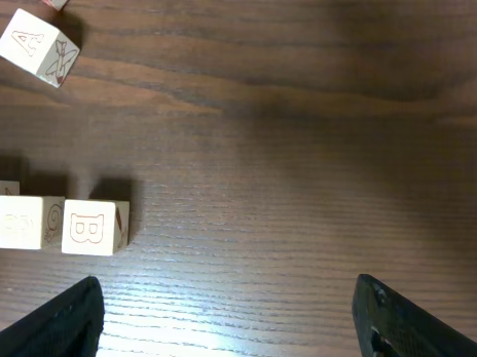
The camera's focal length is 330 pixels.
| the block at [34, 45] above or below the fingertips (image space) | above |
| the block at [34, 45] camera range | 0.193 m |
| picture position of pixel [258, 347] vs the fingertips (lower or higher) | lower |
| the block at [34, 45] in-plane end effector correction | left 0.110 m and up 0.064 m |
